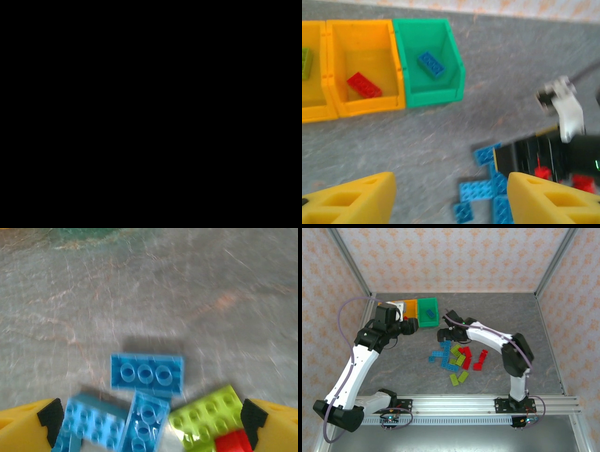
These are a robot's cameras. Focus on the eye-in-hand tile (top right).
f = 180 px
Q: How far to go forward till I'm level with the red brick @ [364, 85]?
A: 28 centimetres
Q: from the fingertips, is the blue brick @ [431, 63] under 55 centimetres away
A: Yes
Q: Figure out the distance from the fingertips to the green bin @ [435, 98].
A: 29 centimetres
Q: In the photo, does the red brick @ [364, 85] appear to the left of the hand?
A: Yes
